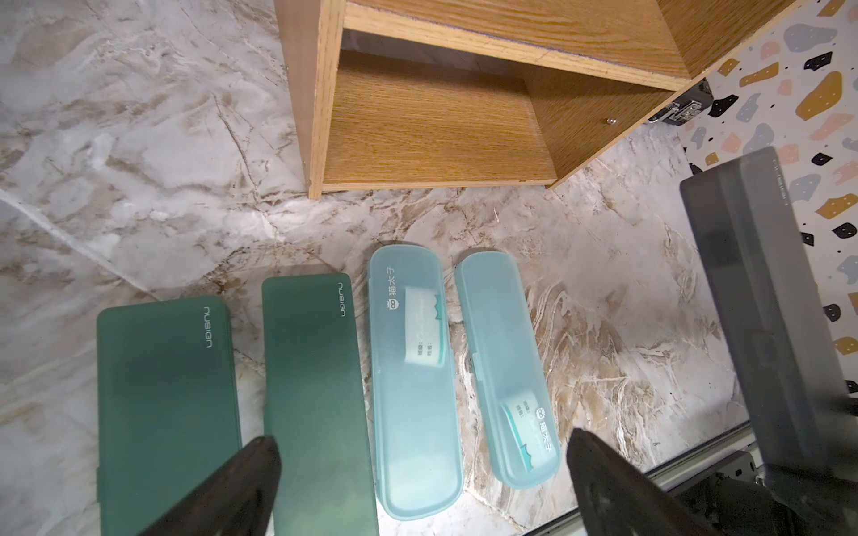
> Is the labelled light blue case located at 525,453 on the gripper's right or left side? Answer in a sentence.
Relative to the gripper, the labelled light blue case located at 525,453 is on the right.
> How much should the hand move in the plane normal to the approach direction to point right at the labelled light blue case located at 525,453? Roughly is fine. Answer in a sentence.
The sideways and vertical offset from the gripper's axis to the labelled light blue case located at 525,453 is 10 centimeters to the right and 18 centimeters down.
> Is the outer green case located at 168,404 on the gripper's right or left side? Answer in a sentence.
Relative to the gripper, the outer green case located at 168,404 is on the left.
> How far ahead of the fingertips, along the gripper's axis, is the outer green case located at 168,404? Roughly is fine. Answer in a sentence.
The outer green case located at 168,404 lies ahead of the gripper tips, along the gripper axis, by 7 centimeters.
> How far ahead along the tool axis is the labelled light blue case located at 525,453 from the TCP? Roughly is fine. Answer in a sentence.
In the pointing direction, the distance still to close between the jaws and the labelled light blue case located at 525,453 is 12 centimeters.
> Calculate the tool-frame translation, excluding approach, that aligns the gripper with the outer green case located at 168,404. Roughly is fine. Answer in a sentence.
In the end effector's frame, pointing the fingers straight at the outer green case located at 168,404 calls for a shift of 16 centimeters to the left and 6 centimeters down.
